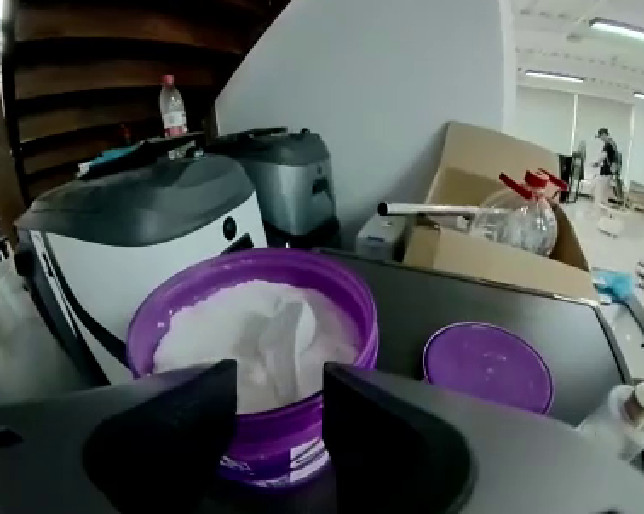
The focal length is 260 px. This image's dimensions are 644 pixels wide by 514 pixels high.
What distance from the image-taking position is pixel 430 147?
120.2 centimetres

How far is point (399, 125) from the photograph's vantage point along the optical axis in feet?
3.945

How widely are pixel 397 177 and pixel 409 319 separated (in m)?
1.127

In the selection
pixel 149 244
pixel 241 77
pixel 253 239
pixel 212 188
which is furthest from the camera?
pixel 241 77

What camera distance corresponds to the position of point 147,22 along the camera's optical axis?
67.8 cm

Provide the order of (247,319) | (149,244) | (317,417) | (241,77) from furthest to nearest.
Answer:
(241,77), (149,244), (247,319), (317,417)

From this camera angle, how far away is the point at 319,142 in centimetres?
110.3

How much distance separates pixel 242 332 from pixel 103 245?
0.339 metres

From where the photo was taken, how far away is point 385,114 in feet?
3.934

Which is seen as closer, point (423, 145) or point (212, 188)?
point (212, 188)

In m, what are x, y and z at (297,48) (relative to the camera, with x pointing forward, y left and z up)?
(1.142, 0.099, 1.125)

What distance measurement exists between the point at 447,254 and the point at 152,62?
155.6 cm

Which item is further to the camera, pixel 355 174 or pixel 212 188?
pixel 355 174

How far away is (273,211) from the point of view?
3.317 feet

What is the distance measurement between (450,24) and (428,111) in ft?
1.401

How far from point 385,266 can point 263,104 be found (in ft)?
4.516

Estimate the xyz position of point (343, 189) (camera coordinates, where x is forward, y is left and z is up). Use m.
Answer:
(1.496, -0.131, 0.396)

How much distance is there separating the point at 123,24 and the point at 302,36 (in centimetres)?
88.2

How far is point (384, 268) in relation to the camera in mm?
506

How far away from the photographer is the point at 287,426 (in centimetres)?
11.1

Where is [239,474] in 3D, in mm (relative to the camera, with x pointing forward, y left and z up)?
(134, 48, -142)

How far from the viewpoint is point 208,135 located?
164.0cm

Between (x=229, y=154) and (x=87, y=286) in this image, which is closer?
(x=87, y=286)
